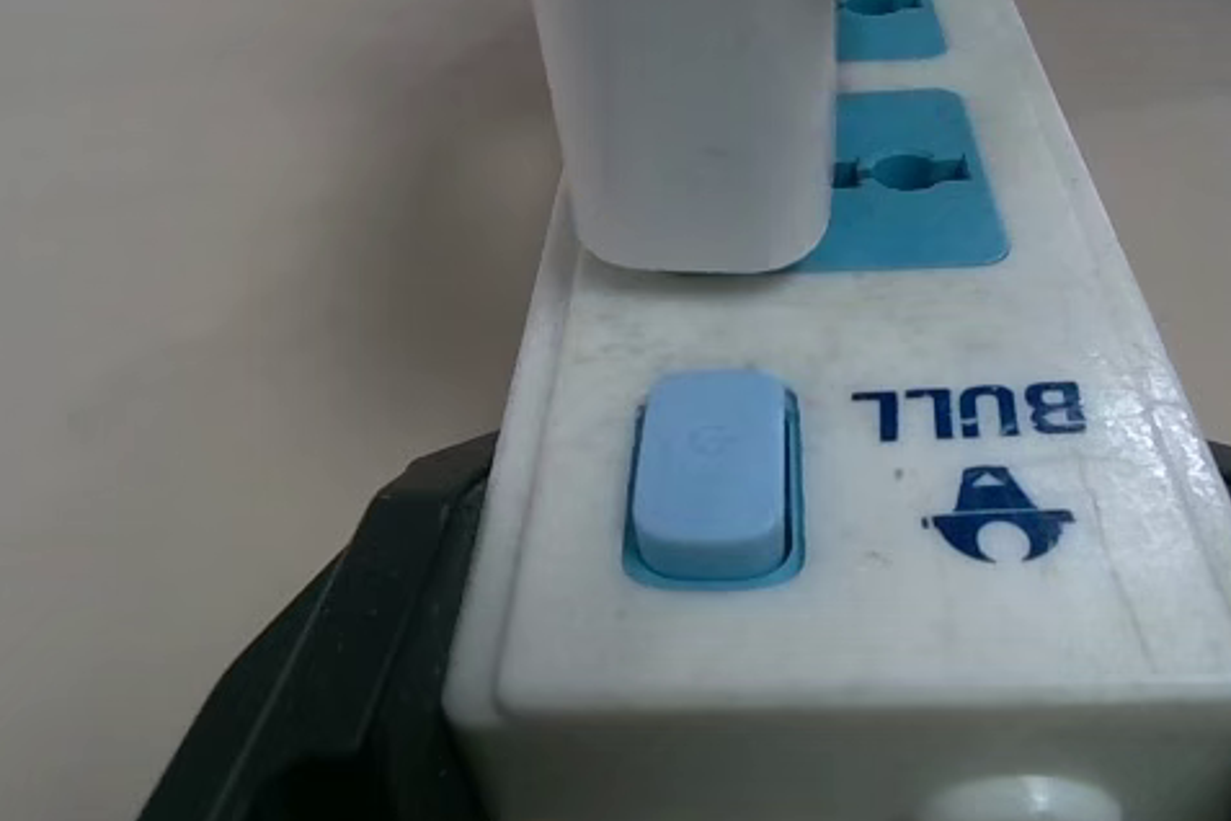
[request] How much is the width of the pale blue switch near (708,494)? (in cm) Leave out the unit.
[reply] 1.1
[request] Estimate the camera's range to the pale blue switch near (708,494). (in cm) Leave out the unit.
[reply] 7.2
